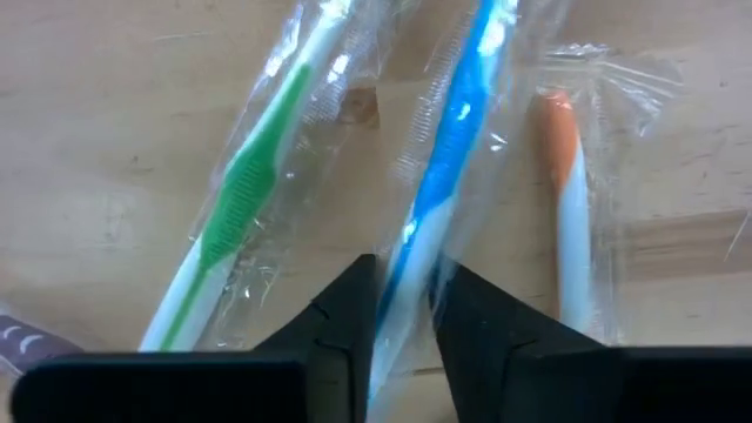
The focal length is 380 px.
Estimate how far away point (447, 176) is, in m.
0.088
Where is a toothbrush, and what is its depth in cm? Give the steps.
Location: (252, 174)
Endpoints: (228, 165), (274, 187)
Apparent size = √((274 - 228)² + (187 - 165)²) = 51 px
Physical size ≈ 1.3 cm
Distance = focal length × physical size / apparent size = 380 × 1.3 / 51 = 9.7 cm
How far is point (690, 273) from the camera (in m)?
0.100
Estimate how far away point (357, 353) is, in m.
0.070
